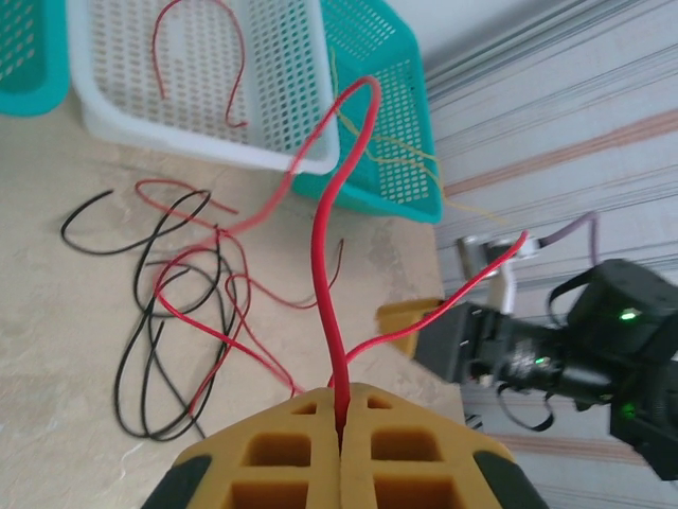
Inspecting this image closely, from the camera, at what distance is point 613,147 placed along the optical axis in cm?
71.4

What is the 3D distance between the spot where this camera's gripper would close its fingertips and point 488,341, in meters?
0.254

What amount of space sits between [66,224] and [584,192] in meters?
0.789

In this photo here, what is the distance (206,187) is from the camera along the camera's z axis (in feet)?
1.483

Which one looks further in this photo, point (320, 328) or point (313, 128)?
point (320, 328)

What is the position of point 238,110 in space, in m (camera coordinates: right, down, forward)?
(-0.116, -0.170, 0.498)

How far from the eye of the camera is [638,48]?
0.697 metres

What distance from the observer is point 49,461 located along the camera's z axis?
30.1 cm

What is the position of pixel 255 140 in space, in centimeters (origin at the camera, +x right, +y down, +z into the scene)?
(-9.6, -13.6, 50.4)

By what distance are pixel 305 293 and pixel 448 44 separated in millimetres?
701

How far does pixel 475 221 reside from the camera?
0.868 metres

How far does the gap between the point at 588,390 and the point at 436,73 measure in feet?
2.600

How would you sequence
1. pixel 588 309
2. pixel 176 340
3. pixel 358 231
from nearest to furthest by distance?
pixel 588 309
pixel 176 340
pixel 358 231

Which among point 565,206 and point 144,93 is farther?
point 565,206

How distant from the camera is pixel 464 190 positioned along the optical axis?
2.910 feet

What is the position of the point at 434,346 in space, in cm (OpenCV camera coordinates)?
(7.6, 7.2, 31.3)

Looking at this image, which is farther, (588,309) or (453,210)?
(453,210)

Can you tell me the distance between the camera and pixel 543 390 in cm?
34.2

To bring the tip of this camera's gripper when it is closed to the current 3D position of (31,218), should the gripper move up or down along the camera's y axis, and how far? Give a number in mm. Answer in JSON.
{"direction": "up", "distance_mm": 60}

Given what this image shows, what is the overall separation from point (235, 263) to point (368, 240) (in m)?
0.262

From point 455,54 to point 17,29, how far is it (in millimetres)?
840

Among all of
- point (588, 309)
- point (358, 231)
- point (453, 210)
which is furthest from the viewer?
point (453, 210)

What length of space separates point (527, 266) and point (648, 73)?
37.9cm

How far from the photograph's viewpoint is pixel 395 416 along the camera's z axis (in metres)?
0.075

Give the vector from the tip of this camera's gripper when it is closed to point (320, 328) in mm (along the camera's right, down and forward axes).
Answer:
(-20, 66, 450)

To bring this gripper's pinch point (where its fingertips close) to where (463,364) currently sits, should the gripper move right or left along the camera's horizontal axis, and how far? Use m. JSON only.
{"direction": "right", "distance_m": 0.098}

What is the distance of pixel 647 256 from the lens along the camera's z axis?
0.678 metres
